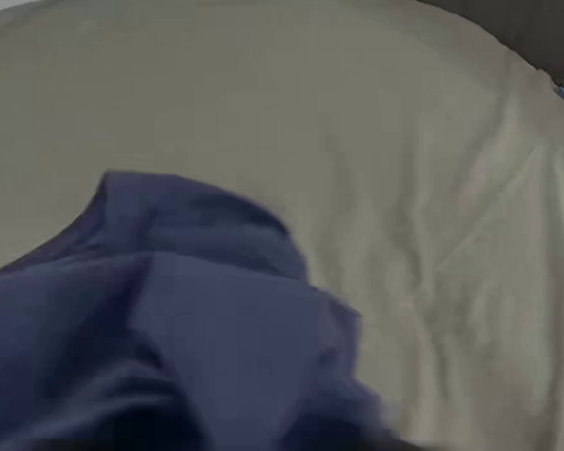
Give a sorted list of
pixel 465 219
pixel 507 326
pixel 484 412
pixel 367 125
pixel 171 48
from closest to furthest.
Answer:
pixel 484 412 → pixel 507 326 → pixel 465 219 → pixel 367 125 → pixel 171 48

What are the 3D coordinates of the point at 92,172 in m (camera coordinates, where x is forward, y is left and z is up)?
(0.186, 0.106, 0.033)

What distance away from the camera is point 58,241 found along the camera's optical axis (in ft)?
0.493

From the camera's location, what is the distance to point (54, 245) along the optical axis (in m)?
0.148

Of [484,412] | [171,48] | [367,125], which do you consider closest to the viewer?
[484,412]

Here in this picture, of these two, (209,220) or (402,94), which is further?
(402,94)

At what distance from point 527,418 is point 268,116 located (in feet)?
0.803

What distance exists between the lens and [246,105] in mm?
256

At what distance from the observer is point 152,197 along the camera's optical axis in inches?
6.99

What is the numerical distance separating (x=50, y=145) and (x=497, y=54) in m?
0.652

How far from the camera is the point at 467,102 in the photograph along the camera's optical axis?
1.166ft

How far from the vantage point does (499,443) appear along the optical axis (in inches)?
5.25

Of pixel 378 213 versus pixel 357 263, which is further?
pixel 378 213

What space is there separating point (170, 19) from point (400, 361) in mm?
417

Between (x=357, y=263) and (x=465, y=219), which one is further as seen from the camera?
(x=465, y=219)

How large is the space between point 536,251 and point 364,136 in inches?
6.05

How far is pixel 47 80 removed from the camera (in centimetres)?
25.1

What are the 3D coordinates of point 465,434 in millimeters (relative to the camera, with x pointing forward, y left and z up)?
(134, -87, -90)

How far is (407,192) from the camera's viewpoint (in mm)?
227

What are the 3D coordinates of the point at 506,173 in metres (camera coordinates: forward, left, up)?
(0.284, -0.198, 0.051)

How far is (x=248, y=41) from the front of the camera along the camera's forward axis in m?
0.346

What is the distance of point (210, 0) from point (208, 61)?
0.228 m

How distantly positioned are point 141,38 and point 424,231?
0.320m
